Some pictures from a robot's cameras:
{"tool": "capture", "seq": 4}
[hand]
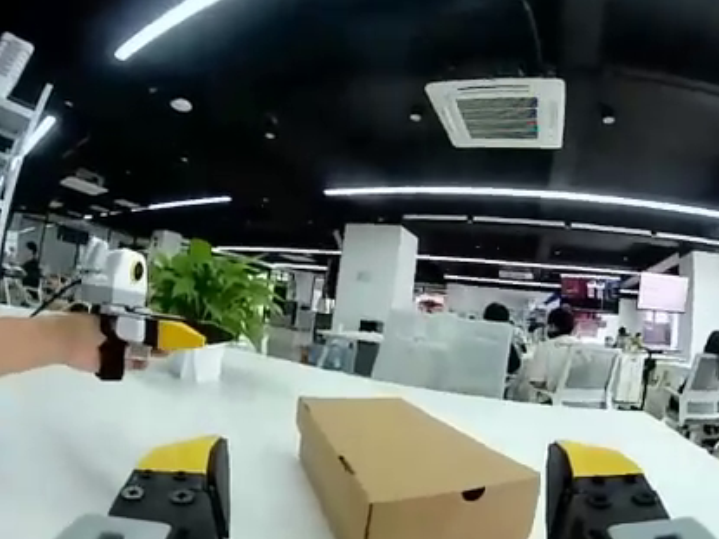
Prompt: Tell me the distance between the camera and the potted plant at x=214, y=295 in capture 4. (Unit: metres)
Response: 0.78 m

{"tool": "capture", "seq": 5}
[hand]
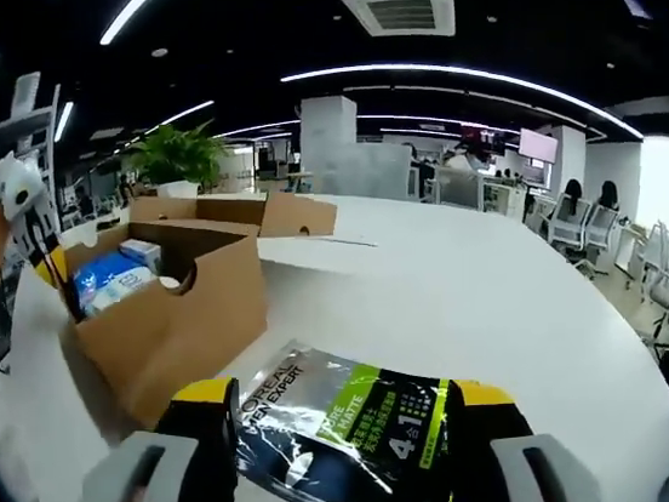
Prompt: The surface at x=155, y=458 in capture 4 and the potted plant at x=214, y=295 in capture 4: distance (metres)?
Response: 0.75 m

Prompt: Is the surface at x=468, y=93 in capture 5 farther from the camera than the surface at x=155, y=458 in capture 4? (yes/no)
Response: Yes

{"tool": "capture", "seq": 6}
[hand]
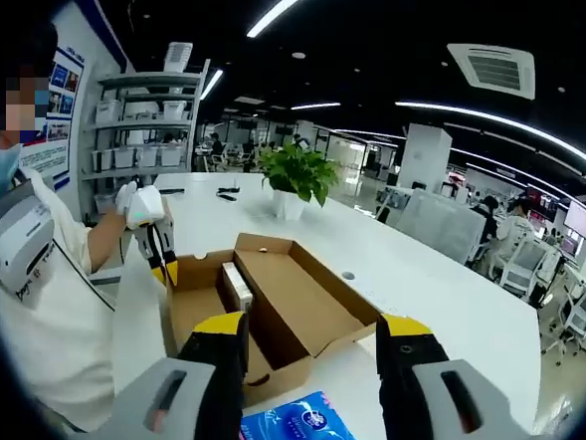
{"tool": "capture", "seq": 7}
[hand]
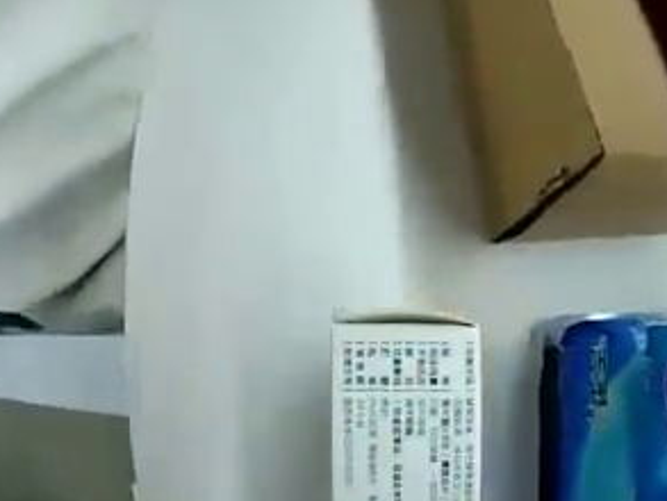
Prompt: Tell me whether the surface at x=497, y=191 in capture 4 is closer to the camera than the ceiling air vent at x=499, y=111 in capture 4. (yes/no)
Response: No

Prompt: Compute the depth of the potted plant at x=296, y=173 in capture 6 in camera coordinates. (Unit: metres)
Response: 0.83 m

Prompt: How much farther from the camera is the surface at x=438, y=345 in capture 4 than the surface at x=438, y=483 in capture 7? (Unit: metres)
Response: 1.11 m

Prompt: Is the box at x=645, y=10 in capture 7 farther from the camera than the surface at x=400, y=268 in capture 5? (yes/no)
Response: No

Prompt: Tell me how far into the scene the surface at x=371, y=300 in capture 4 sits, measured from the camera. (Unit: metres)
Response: 5.05 m

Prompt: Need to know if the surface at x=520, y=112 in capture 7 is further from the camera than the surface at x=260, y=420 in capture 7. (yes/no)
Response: No

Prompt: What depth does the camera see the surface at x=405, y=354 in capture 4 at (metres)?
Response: 1.22 m

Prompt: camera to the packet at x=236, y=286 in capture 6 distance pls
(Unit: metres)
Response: 0.37 m

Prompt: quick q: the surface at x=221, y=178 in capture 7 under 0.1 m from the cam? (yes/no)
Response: No

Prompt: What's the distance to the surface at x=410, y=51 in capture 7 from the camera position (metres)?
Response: 0.21 m

